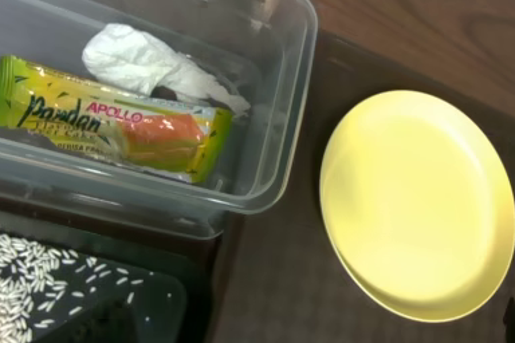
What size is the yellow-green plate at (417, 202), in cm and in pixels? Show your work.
Actual span ≈ 18.6 cm
Opposite edges: (389, 93), (446, 319)
Span in the image = √((446 − 389)² + (319 − 93)²) = 233 px
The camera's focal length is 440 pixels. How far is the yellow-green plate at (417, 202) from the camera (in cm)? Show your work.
Depth = focal length × actual span ÷ span in the image = 440 × 18.6 ÷ 233 = 35.1 cm
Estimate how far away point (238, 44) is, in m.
0.31
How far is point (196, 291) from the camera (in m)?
0.28
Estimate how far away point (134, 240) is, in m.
0.27
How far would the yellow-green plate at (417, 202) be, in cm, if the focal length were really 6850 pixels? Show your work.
Depth = focal length × actual span ÷ span in the image = 6850 × 18.6 ÷ 233 = 546.8 cm
